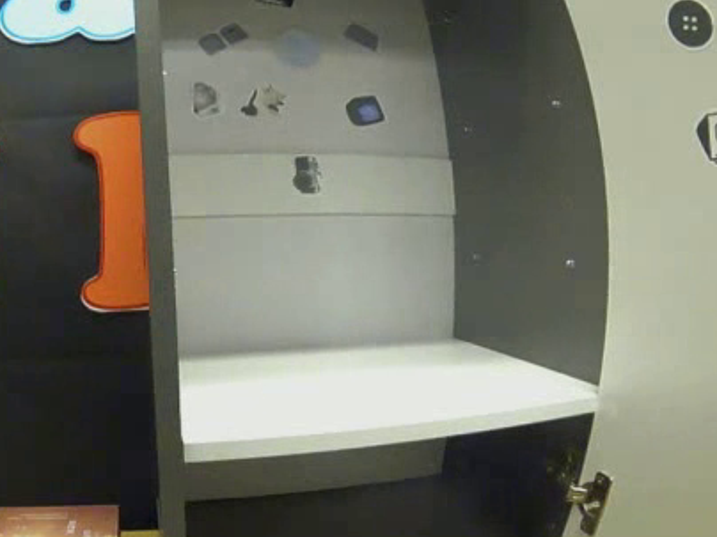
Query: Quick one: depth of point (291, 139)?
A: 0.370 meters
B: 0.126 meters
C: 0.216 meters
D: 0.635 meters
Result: D
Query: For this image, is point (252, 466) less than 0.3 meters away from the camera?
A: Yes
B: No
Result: B
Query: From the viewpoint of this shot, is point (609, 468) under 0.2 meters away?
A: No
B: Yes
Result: A
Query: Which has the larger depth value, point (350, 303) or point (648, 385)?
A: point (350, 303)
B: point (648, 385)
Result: A
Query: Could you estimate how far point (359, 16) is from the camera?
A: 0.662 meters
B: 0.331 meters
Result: A
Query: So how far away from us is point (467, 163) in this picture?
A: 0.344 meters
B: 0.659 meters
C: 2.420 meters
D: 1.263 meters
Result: B
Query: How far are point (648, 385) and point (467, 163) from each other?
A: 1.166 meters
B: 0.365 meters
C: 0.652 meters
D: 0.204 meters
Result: B
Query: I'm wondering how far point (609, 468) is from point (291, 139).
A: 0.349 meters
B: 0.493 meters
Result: B
